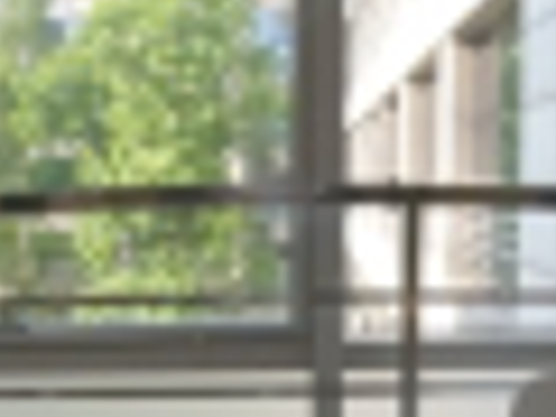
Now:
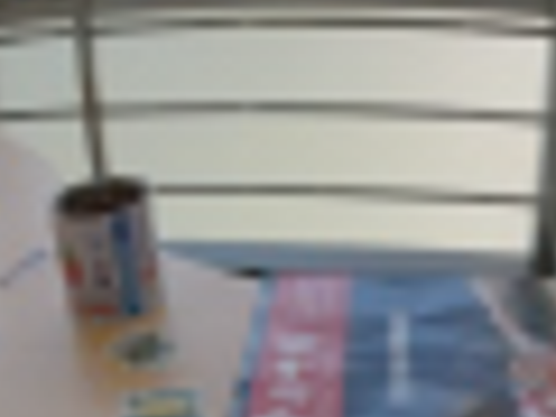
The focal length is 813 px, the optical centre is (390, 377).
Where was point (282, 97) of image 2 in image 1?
out of view
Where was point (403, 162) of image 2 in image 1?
out of view
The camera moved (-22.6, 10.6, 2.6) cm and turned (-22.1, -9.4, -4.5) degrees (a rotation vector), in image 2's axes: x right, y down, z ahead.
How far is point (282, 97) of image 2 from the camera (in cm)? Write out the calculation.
In image 1: out of view, so can't triangulate
Depth: about 180.6 cm
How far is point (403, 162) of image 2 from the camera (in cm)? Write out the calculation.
In image 1: out of view, so can't triangulate
Depth: about 188.8 cm
